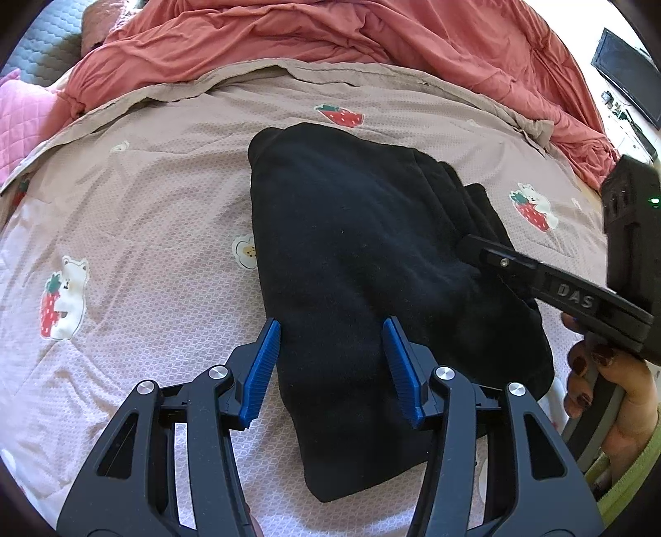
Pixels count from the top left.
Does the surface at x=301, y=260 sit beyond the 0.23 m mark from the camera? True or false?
False
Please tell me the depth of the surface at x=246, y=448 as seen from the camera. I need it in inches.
I'd say 5 in.
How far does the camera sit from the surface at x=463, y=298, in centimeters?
It's roughly 14 cm from the lens.
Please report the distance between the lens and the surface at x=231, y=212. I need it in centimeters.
20 cm or so.
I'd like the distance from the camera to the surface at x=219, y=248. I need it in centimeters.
It's 19 cm away.
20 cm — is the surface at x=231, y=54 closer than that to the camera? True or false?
False
